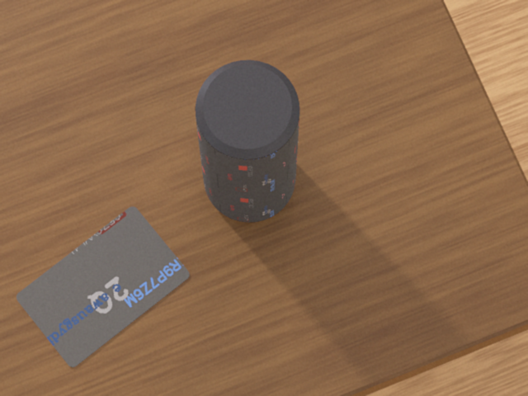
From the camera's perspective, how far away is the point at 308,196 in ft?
3.267

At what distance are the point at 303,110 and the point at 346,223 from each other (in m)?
0.073

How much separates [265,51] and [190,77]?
0.047m

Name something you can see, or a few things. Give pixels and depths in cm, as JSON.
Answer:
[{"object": "card", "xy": [102, 286], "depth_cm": 98.1}]

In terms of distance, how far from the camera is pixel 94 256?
985 millimetres

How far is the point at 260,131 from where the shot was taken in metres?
0.866

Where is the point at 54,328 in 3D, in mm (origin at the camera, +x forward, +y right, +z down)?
(974, -119, 74)

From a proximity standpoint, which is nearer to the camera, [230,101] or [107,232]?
[230,101]

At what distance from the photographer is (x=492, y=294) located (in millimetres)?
980

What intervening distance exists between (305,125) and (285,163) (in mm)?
108

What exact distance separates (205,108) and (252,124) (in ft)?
0.081

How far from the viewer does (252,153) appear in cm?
86.5

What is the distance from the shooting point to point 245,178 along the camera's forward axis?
900 millimetres

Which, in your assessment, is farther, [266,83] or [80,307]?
[80,307]

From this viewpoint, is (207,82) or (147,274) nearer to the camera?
(207,82)

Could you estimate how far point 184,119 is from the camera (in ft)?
3.308

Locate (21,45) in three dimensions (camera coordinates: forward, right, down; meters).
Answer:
(1.021, -0.144, -0.090)

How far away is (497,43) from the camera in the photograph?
179.2 centimetres
